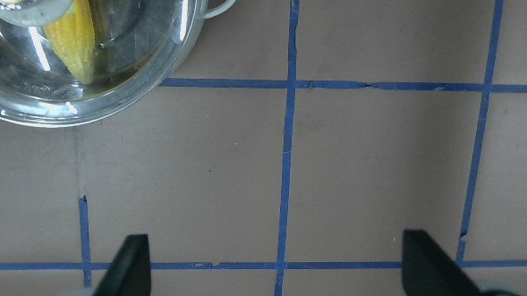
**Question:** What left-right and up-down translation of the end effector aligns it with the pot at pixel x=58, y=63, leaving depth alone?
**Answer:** 0.186 metres to the left; 0.063 metres up.

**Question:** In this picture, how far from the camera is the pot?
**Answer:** About 0.388 metres.

